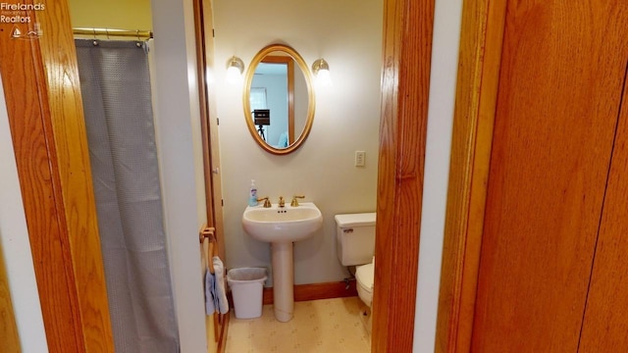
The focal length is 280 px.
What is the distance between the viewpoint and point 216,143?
1927 millimetres

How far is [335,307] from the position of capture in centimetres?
232

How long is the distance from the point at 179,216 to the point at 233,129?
0.96m

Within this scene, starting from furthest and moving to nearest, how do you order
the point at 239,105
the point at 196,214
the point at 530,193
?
the point at 239,105 → the point at 196,214 → the point at 530,193

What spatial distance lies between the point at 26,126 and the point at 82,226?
21 cm

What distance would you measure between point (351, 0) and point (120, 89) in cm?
170

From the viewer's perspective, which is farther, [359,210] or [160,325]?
[359,210]

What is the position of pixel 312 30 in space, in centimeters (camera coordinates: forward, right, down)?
(208, -1, -109)

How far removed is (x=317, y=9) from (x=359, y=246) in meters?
1.82

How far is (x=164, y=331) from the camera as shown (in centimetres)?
142

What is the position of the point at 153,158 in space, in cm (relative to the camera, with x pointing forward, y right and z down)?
(131, -75, -9)

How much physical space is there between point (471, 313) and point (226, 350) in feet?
5.90

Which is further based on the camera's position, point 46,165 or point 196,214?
point 196,214

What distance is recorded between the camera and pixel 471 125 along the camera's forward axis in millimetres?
554

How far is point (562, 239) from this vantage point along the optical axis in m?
0.43

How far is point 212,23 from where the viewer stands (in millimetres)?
1912

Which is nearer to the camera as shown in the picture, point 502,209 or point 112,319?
point 502,209

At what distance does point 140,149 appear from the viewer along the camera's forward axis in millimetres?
1297

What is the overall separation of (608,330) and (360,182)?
194cm

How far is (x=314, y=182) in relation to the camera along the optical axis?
88.5 inches

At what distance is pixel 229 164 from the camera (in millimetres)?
2125

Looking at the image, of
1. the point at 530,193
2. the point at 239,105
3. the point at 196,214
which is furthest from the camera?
the point at 239,105

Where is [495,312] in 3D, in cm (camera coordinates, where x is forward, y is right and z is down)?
(56, 36, 27)
